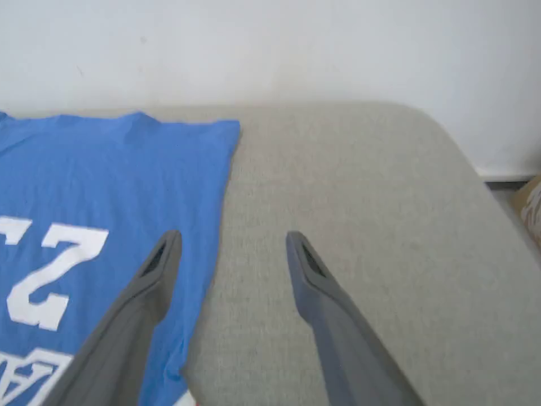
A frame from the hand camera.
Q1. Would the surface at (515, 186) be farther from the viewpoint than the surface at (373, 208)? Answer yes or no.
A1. yes

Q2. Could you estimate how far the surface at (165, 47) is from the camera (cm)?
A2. ~44.6 cm

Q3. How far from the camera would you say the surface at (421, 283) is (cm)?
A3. ~24.8 cm

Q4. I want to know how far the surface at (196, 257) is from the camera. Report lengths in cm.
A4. ~23.2 cm

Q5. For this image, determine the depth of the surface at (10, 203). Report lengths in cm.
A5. ~24.3 cm

